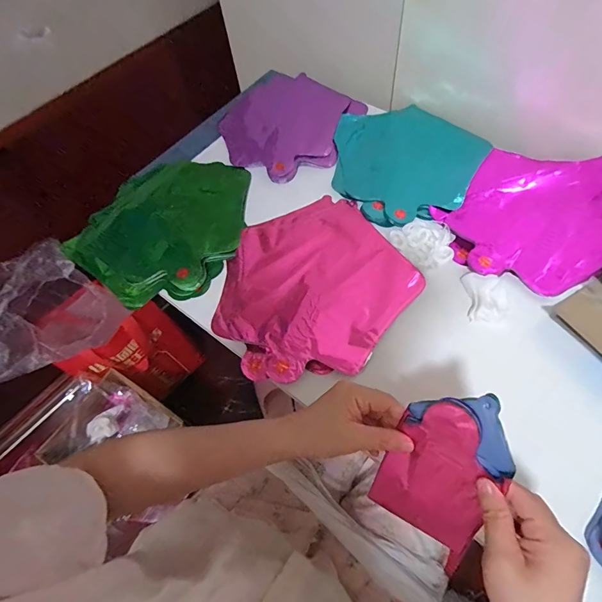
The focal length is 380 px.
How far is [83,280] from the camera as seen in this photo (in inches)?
36.90

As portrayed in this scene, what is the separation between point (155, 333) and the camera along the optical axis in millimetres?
993

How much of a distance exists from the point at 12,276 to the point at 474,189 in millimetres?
922

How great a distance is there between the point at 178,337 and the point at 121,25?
0.87 meters

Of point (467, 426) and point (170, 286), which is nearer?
point (467, 426)

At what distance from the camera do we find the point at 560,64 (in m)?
0.52

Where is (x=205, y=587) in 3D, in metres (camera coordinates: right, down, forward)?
(-0.068, 0.206, 0.271)

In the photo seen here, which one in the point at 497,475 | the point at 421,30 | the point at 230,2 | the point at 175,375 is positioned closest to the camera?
the point at 497,475

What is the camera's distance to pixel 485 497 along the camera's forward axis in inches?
11.01

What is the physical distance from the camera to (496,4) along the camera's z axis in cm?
52.1

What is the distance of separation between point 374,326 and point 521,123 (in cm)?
42.6

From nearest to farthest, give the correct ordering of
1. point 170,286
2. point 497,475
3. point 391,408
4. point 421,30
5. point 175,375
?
point 497,475, point 391,408, point 170,286, point 421,30, point 175,375

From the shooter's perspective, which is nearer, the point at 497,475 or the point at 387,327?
the point at 497,475

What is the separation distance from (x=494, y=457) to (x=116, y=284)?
1.608 feet

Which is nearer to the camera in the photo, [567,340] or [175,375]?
[567,340]

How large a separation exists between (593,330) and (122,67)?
975 mm

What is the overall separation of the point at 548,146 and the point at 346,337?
0.45 metres

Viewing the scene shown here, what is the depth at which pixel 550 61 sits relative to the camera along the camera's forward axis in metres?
0.53

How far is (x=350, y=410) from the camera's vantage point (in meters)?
0.33

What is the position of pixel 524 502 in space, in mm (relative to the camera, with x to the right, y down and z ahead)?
(159, 144, 270)

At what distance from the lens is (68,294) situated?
3.083 feet

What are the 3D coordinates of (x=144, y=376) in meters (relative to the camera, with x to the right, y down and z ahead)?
(-0.435, 0.209, 1.049)

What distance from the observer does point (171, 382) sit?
114.7cm
